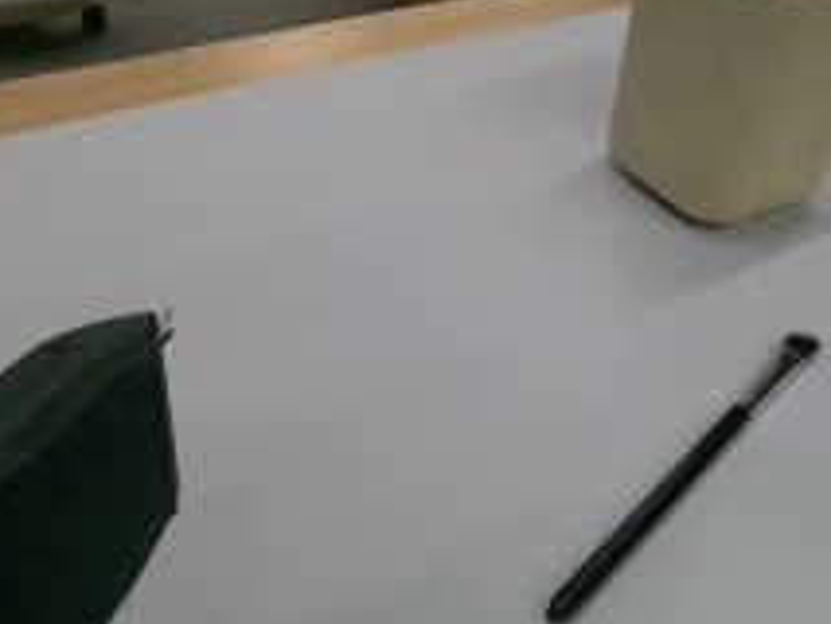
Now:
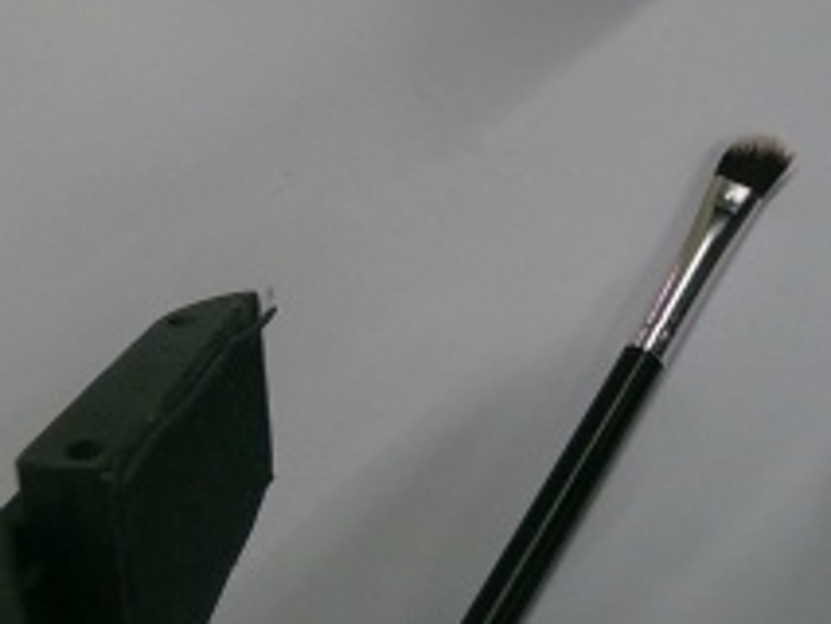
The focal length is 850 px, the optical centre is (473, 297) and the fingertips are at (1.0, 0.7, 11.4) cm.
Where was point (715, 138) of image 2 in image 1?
[781, 332]
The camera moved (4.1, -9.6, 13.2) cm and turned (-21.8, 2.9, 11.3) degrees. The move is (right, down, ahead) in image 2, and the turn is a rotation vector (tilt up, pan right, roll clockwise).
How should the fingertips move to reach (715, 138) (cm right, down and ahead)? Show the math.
Match in image 1: (781, 332)
Lens distortion: small
Corrected for the turn = (781, 332) rotated by (21.8, -2.9, -11.3) degrees = (721, -61)
Parallax in y = -61 - 138 = -199 px
Pixels from centre = -61 - 297 = -358 px
Depth = (focal length × move down - pixels from centre × move ahead) / parallax = (850 × (-9.6) - (-358) × 13.2) / (-199) = (-8160 - (-4725.6)) / (-199) = -3434.4 / (-199) = 17.3 cm
Right of the camera = (x - centre x) × depth / focal length = (715 - 473) × 17.3 / 850 = 4.9 cm
Down from the camera = (y - centre y) × depth / focal length = (138 - 297) × 17.3 / 850 = -3.2 cm
Offset = (right, down, depth) - fingertips = (4.9, -3.2, 17.3) - (1.0, 0.7, 11.4) = (3.9, -3.9, 5.9) cm
Is that point where the fingertips would close? no
